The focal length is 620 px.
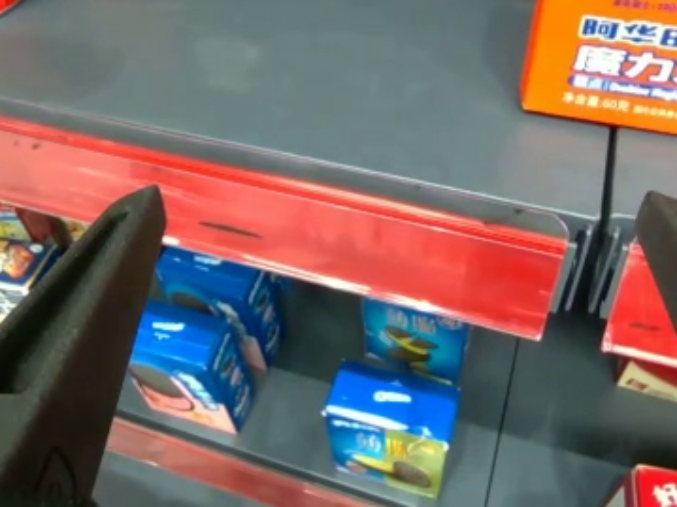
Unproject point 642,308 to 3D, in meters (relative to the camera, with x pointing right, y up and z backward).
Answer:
(0.106, -0.019, -0.210)

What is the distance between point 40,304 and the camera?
0.087m

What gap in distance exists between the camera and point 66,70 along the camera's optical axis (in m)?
0.291

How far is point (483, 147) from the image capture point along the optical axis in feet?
0.773

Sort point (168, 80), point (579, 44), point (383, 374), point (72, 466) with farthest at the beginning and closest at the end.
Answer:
1. point (383, 374)
2. point (168, 80)
3. point (579, 44)
4. point (72, 466)

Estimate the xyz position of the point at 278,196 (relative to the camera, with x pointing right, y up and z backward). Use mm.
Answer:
(-23, 22, -240)

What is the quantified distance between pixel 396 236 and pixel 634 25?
0.361 ft

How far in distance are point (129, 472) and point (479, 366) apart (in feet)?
1.390

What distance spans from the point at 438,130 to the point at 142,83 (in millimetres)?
137

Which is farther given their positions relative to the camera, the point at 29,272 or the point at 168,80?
the point at 29,272

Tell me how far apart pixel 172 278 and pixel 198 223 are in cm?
36.1

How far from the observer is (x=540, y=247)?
21.3 cm

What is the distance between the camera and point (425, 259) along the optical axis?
233mm

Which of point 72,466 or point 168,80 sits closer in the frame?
point 72,466

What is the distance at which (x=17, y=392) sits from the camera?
0.256 feet

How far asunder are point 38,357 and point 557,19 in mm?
194

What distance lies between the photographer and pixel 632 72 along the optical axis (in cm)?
21.4

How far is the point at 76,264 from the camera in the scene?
94mm

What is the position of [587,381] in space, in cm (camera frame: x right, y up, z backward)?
(25.9, -13.3, -63.1)

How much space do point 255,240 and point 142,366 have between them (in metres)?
0.388

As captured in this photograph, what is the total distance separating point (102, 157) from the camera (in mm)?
260

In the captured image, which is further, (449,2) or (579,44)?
(449,2)

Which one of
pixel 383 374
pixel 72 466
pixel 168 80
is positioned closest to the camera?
pixel 72 466
